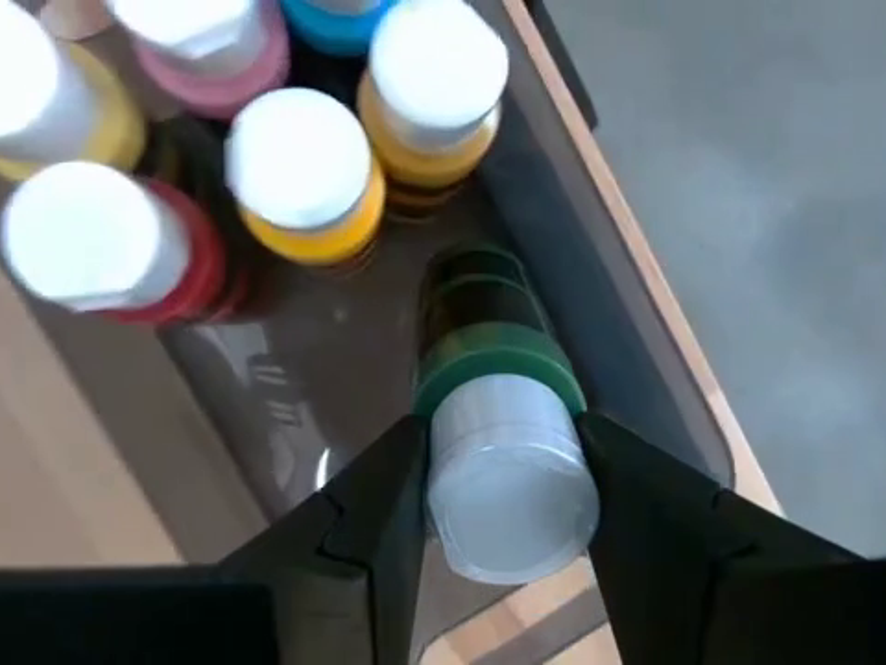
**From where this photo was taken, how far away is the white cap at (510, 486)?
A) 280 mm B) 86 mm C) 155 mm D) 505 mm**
B) 86 mm

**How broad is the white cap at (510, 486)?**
23 mm

